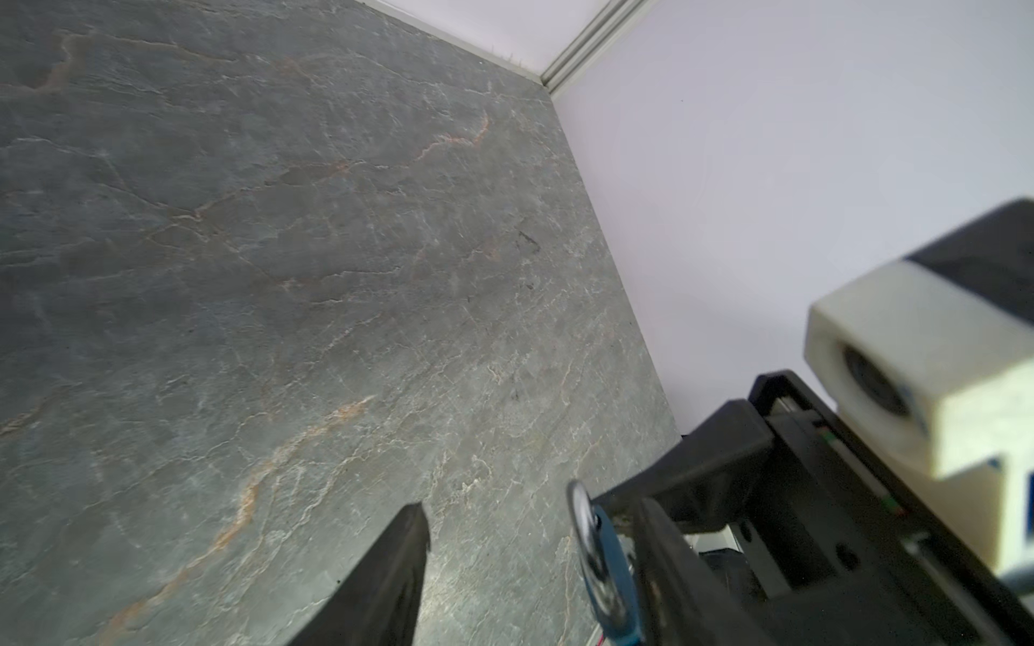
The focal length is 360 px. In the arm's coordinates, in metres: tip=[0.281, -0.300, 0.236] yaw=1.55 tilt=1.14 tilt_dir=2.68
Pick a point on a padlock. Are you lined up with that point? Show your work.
Padlock: pixel (613, 582)
Going straight down, the gripper lands at: (284, 532)
Offset right in the image ~ 0.044 m
Offset up in the image ~ -0.015 m
Image right, in the arm's axes = (cos(yaw), sin(yaw)) = (cos(1.55), sin(1.55)) = (0.021, 1.000)
Image up, in the arm's axes = (-sin(yaw), cos(yaw)) = (-1.000, 0.021)
Move = offset right * image right + offset up * image up = 0.044 * (0.021, 1.000) + (-0.015) * (-1.000, 0.021) = (0.016, 0.044) m
New position = tip + move = (0.281, -0.300) + (0.016, 0.044) = (0.297, -0.256) m
Length of the move = sqrt(0.016**2 + 0.044**2) = 0.047 m
Lined up (within 0.02 m)? 0.047 >= 0.02, so no
